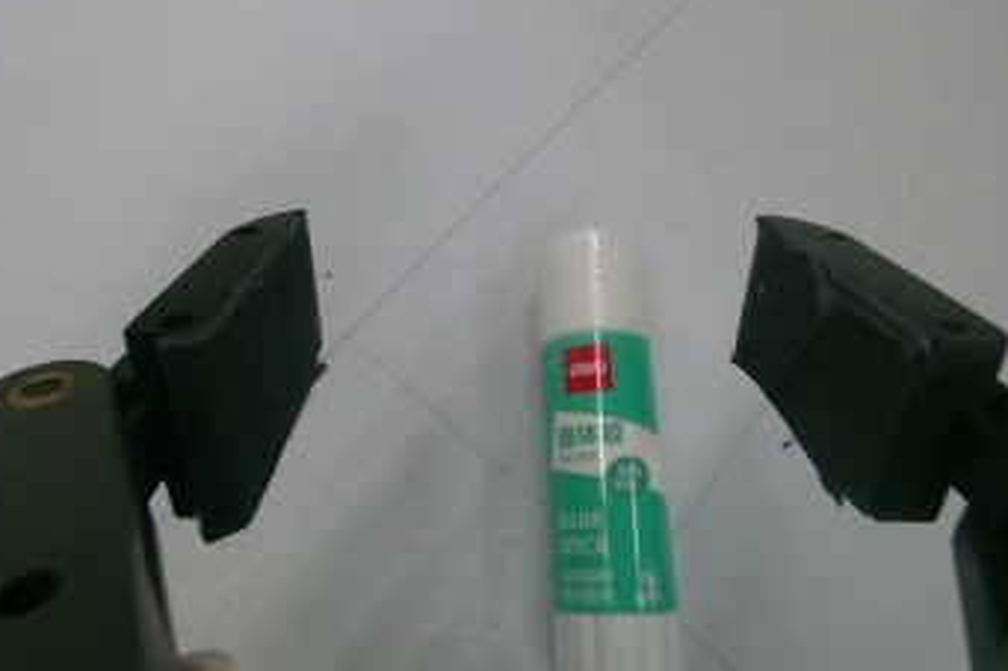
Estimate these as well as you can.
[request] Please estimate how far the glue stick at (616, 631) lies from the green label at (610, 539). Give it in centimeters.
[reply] 1.6 centimeters
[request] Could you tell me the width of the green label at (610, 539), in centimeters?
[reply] 2.2 centimeters
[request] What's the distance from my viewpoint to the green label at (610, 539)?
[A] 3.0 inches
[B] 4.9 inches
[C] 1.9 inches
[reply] B
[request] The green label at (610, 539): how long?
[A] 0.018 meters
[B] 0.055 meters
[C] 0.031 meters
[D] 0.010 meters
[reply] B
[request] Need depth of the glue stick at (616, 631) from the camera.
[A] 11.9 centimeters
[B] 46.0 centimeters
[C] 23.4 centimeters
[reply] A
